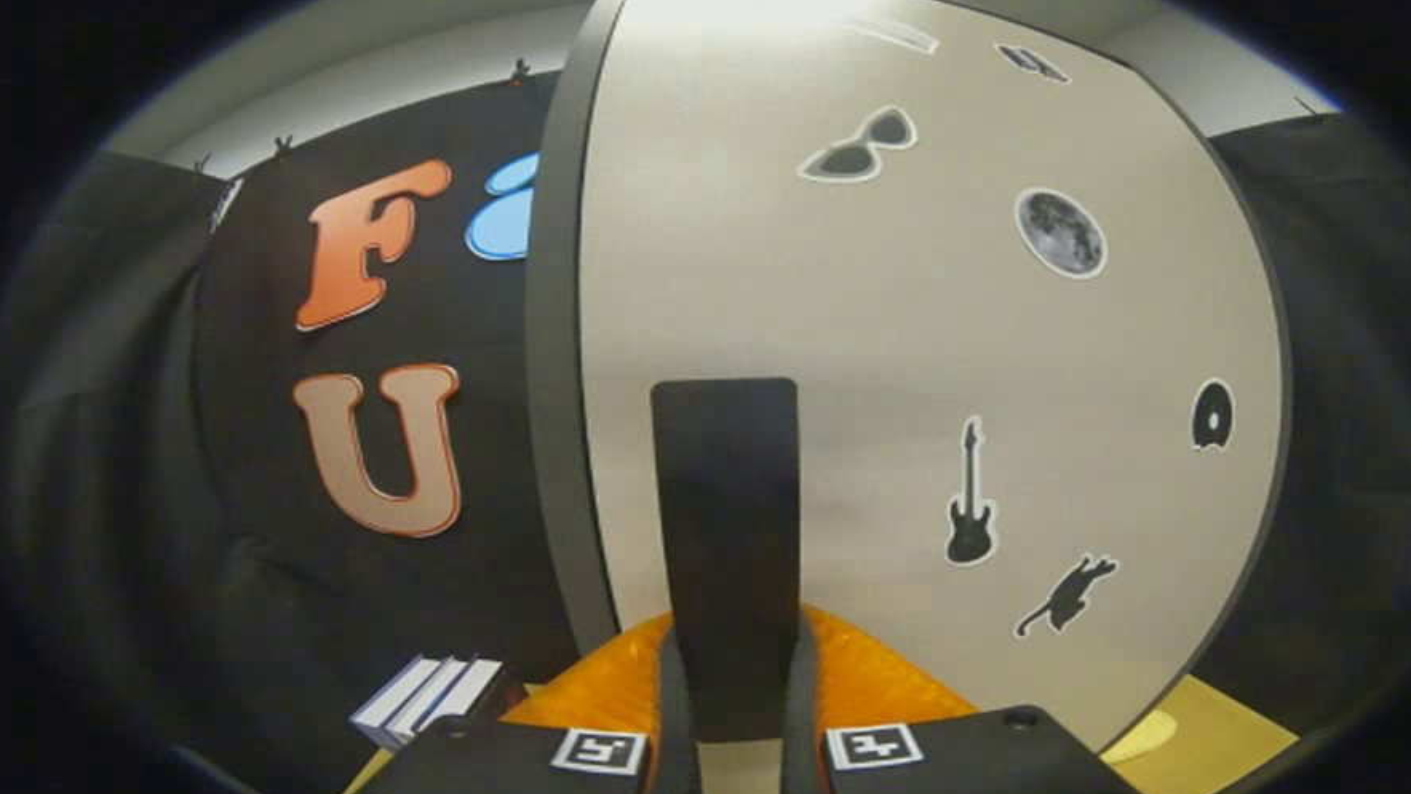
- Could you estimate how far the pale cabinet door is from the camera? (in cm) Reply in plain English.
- Measured from the camera, the pale cabinet door is 15.1 cm away.
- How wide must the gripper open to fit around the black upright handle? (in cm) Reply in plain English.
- In reality, the black upright handle is 3.0 cm wide.
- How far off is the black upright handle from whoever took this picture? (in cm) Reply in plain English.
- In camera coordinates, the black upright handle has a depth of 11.1 cm.
